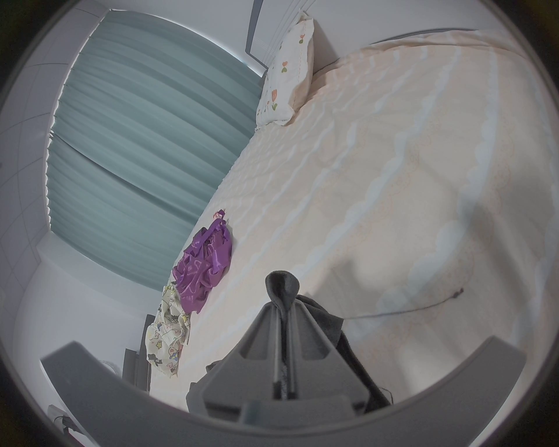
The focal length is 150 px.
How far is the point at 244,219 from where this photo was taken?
0.34m

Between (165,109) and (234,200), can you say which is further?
(165,109)

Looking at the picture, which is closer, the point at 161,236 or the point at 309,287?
the point at 309,287

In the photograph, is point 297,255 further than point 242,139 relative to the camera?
No

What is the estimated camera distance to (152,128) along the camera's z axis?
0.98 m

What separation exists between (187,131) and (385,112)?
1539 millimetres

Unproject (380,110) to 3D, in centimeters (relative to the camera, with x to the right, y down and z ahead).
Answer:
(14.0, -15.6, 15.1)

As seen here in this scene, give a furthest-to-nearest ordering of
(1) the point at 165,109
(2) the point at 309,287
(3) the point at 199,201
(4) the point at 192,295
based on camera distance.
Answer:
(3) the point at 199,201 → (1) the point at 165,109 → (4) the point at 192,295 → (2) the point at 309,287

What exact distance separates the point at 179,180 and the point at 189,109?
2.263 feet

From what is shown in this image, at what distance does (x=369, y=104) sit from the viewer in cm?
17.3

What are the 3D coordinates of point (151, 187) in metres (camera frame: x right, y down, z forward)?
(-1.331, -0.375, 1.264)

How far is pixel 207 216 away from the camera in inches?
32.77

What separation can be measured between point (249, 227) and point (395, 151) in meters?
0.26

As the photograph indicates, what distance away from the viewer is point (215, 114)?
111.3 centimetres

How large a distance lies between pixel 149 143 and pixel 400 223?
1787 millimetres

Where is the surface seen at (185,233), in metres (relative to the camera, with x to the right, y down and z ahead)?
(-1.142, 0.120, 1.663)

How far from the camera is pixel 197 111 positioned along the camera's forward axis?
1048mm

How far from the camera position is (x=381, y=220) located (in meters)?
0.11

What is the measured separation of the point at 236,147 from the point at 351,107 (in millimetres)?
1361

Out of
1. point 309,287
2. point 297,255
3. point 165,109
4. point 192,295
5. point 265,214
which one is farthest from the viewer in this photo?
point 165,109

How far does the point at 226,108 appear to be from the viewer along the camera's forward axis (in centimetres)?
111.2

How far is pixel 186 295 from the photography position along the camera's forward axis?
310mm

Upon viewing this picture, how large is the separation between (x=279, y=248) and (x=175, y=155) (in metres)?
1.56
